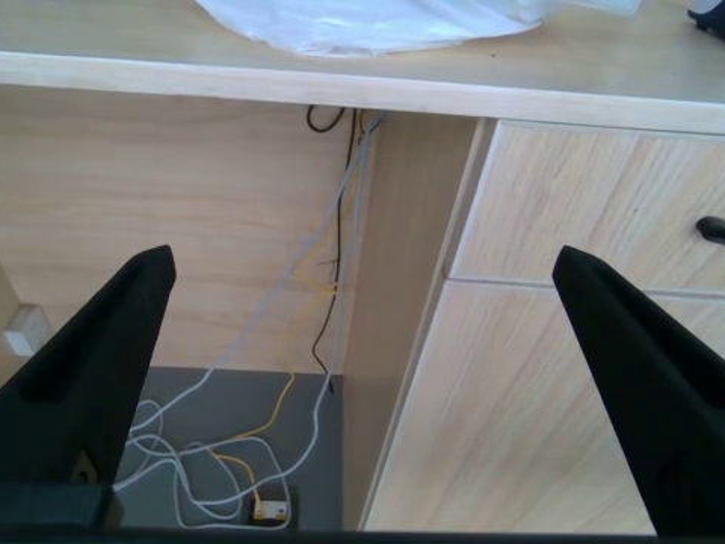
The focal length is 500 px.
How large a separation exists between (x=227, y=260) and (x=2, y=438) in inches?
37.23

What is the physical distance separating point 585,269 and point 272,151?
768 millimetres

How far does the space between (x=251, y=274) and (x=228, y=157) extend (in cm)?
26.3

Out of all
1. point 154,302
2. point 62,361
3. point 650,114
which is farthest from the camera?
point 650,114

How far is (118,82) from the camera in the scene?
23.0 cm

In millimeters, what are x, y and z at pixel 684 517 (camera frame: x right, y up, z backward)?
(54, -42, -87)

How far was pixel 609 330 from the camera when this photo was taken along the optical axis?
0.367 ft

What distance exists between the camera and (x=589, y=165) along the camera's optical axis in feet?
1.037

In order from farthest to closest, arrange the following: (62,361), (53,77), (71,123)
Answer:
1. (71,123)
2. (53,77)
3. (62,361)

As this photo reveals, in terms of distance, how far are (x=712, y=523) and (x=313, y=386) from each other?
1140 millimetres

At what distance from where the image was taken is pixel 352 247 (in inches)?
36.77

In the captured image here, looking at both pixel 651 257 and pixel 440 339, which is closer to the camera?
pixel 651 257

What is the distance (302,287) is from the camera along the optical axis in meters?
1.019

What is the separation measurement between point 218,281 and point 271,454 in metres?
0.395

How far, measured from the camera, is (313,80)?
238 millimetres

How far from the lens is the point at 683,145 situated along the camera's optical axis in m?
0.306

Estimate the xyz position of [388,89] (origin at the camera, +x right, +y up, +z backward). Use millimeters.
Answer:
(14, 98, -272)

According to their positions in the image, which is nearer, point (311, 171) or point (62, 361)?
point (62, 361)

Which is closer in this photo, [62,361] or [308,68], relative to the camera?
[62,361]

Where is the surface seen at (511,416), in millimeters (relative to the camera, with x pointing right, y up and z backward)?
(144, -141, -494)

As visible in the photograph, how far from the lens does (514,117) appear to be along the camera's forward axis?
0.290 metres

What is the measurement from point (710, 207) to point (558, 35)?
0.152 metres

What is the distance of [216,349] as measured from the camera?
116.5 centimetres
